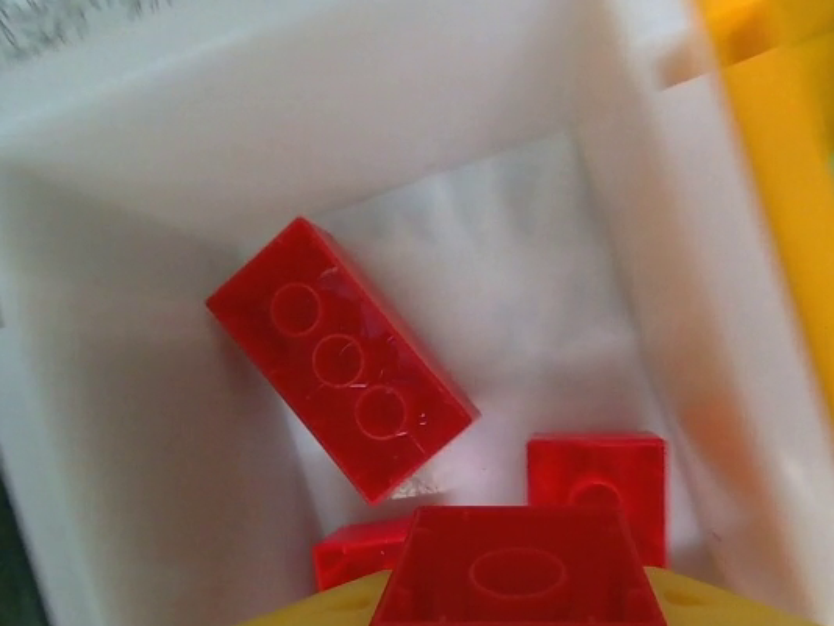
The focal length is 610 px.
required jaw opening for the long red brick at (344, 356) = 3.3 centimetres
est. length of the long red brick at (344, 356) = 6.3 centimetres
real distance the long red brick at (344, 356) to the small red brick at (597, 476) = 6.6 centimetres
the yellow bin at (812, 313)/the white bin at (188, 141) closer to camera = the yellow bin
